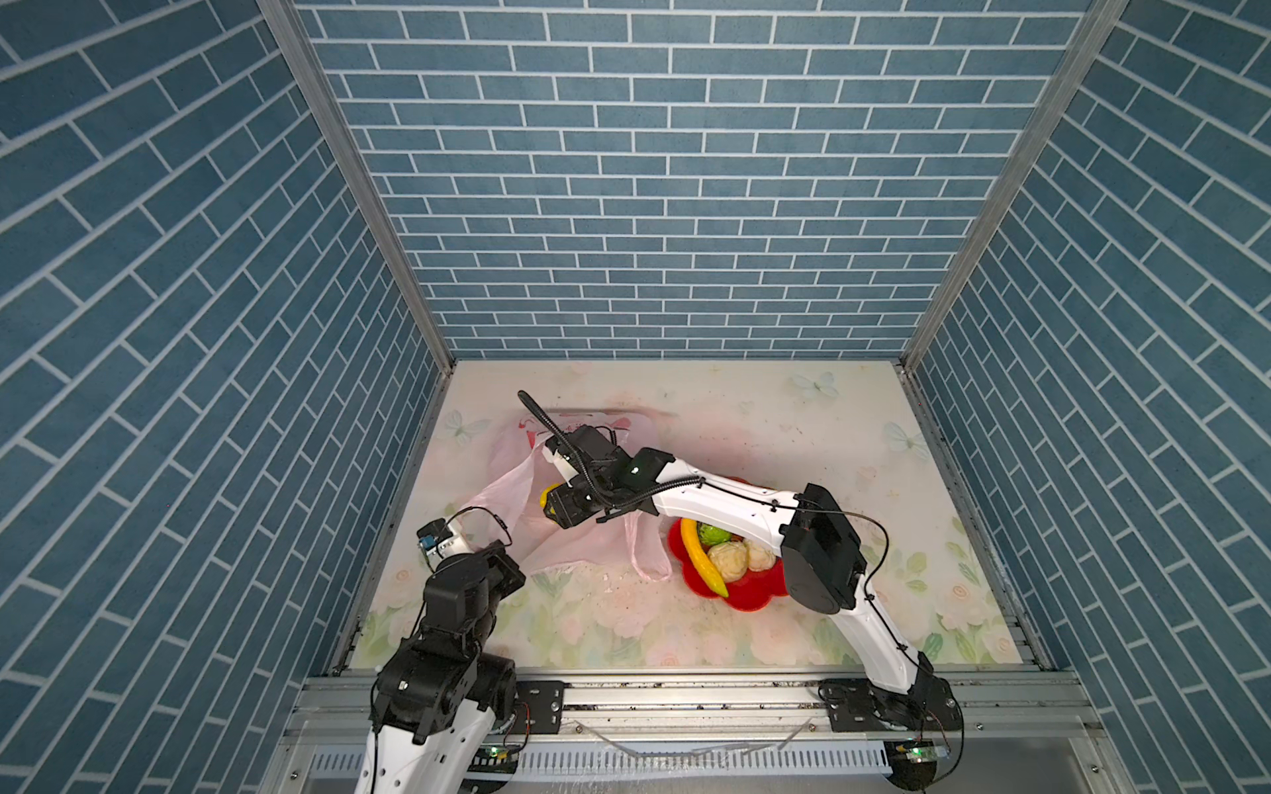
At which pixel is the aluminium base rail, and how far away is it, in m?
(987, 706), 0.771 m
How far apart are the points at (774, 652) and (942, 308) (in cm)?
85.7
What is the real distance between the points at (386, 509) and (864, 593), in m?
0.921
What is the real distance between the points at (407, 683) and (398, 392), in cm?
70.9
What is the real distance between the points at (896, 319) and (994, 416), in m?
0.324
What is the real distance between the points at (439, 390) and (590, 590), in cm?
67.8
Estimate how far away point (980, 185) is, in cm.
93.0
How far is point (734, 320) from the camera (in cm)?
117.9
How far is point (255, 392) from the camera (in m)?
0.677
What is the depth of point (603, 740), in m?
0.730
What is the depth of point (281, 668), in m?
0.721
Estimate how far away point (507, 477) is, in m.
0.754
